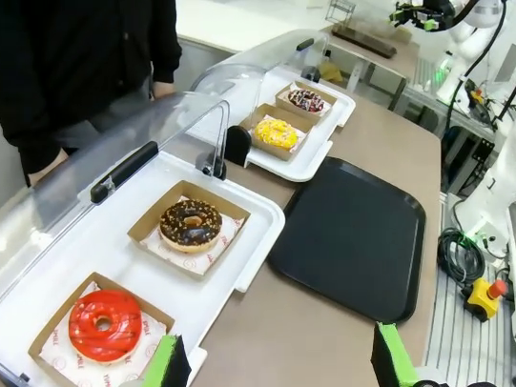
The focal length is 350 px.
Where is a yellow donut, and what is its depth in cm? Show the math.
Pixel: (276, 132)
Edges: (257, 126), (296, 139)
Span in pixels = √((296 - 257)² + (139 - 126)²) = 41 px
Physical span ≈ 8.8 cm
Distance = focal length × physical span / span in pixels = 350 × 8.8 / 41 = 75.1 cm
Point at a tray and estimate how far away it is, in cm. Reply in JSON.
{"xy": [350, 242], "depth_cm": 59.0}
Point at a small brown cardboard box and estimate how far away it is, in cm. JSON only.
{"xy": [104, 283], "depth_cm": 42.1}
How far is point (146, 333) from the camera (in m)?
0.41
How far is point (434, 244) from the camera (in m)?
0.64
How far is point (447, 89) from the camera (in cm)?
157.2
